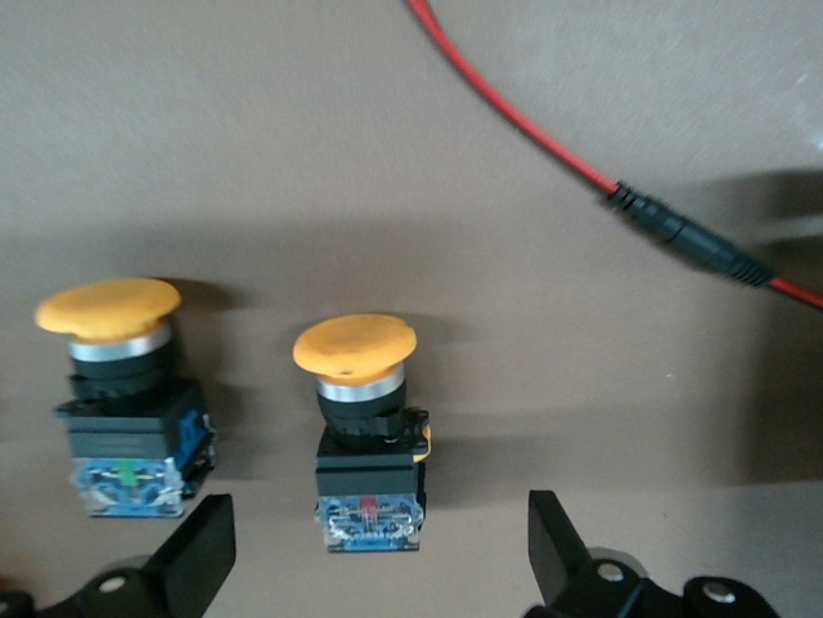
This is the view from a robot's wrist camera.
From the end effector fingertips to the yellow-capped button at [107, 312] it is 10.5 centimetres.
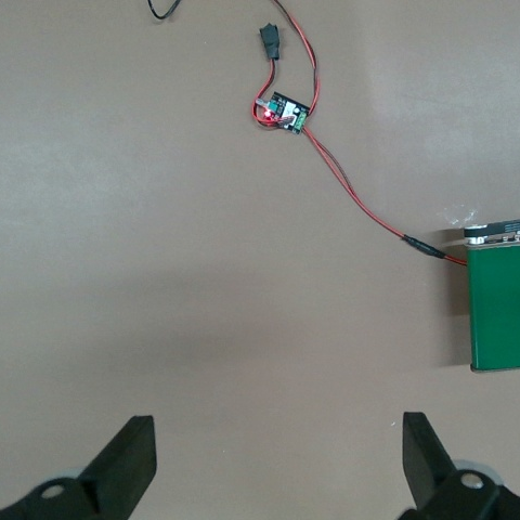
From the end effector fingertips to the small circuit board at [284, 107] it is 43.5 centimetres.
